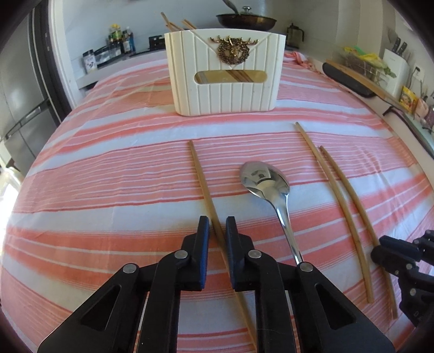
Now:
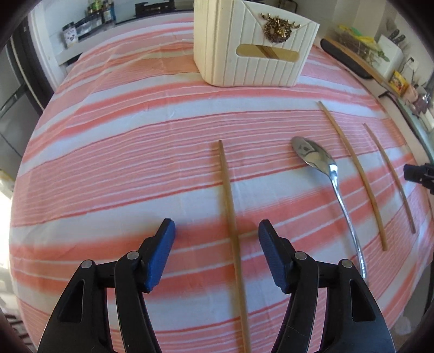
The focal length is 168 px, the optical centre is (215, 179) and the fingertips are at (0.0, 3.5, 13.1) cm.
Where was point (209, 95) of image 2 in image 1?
[172, 124]
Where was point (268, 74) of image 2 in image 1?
[235, 100]
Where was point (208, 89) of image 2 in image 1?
[175, 119]
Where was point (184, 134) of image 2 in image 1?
[136, 159]
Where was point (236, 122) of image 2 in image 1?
[185, 149]
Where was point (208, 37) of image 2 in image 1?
[171, 69]
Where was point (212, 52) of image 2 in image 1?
[175, 83]
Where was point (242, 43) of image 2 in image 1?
[199, 70]
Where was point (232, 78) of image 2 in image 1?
[197, 107]
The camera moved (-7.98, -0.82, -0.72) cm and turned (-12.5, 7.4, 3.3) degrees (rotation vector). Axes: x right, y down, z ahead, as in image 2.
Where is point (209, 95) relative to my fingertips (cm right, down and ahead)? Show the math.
Match in image 1: (172, 124)
Lens distortion: small
Without the rotation = (172, 124) rotated by (12.5, -7.4, -3.3) degrees = (137, 79)
Shift in x = 137 - 209 = -72 px
Pixels from centre = 137 - 215 = -78 px
Depth = (focal length * move right - pixels from centre * move ahead) / shift = (168 * (-7.98) - (-78) * (-0.72)) / (-72) = (-1340.64 - 56.16) / (-72) = -1396.8 / (-72) = 19.4 cm
Right of the camera ≈ -0.7 cm
Down from the camera ≈ -10.7 cm
From the fingertips = (right, down, depth) - fingertips = (-0.7, -10.7, 19.4) - (0.0, 3.5, 13.1) = (-0.7, -14.2, 6.3) cm
Between the fingers? no
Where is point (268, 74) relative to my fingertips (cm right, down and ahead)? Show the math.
Match in image 1: (235, 100)
Lens distortion: too large to triangulate
Depth ≈ 19.2 cm
Right of the camera ≈ 7.4 cm
Down from the camera ≈ -14.6 cm
From the fingertips = (right, down, depth) - fingertips = (7.4, -14.6, 19.2) - (0.0, 3.5, 13.1) = (7.4, -18.1, 6.1) cm
Between the fingers? no
